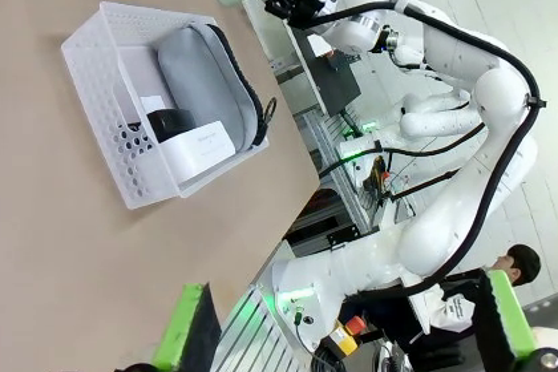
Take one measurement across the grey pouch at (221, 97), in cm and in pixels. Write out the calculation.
Physical span: about 19.5 cm
Edge pixels: (171, 32), (257, 144)
Apparent span = sqrt((257 - 171)^2 + (144 - 32)^2) = 141 px
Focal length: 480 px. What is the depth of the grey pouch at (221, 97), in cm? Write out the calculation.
Depth = focal length * physical span / apparent span = 480 * 19.5 / 141 = 66.4 cm
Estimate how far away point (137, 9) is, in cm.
50.6
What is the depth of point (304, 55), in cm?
203.2
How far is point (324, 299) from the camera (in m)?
0.973
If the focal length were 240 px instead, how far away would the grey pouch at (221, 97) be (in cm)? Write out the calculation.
Depth = focal length * physical span / apparent span = 240 * 19.5 / 141 = 33.2 cm
